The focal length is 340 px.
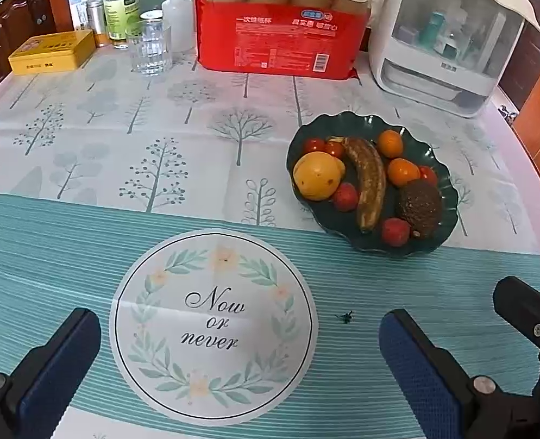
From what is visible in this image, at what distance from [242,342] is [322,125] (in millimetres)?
313

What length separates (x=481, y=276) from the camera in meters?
0.376

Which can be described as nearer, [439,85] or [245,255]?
[245,255]

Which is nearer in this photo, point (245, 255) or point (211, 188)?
point (245, 255)

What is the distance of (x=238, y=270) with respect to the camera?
1.129 ft

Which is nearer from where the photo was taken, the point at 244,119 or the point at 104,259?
the point at 104,259

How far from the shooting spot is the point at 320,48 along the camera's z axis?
516 mm

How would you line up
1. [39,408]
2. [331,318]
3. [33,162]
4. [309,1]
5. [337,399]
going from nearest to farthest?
[39,408] < [337,399] < [331,318] < [33,162] < [309,1]

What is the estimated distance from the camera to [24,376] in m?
0.063

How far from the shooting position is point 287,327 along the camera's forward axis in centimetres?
31.6

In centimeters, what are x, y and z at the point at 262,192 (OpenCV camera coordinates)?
(-0.9, -3.3, 40.8)

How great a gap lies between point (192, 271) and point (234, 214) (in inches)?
3.39

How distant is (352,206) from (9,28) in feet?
6.084

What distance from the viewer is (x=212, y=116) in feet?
1.571

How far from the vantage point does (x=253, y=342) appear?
30.4cm

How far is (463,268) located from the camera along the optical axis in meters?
0.380

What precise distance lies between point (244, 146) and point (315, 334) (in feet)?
0.865

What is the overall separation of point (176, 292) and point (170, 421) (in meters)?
0.129

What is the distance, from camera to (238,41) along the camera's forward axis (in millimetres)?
497

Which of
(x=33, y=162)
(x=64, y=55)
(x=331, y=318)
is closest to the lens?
(x=331, y=318)

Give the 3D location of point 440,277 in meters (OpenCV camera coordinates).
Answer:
(0.211, 0.071, 0.368)

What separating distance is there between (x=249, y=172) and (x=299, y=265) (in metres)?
0.140

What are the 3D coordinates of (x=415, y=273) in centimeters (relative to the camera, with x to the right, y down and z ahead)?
(17.4, 6.3, 36.8)
